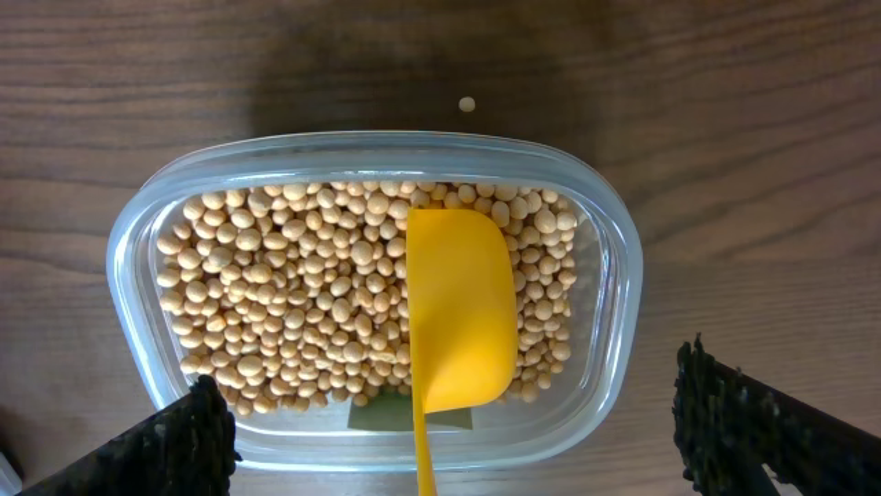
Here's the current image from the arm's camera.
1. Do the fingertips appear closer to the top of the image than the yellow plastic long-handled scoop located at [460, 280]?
no
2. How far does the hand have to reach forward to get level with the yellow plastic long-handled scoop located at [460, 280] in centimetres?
4.5 centimeters
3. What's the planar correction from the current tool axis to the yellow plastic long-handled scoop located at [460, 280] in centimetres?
right: 0.7 centimeters, up: 0.6 centimeters
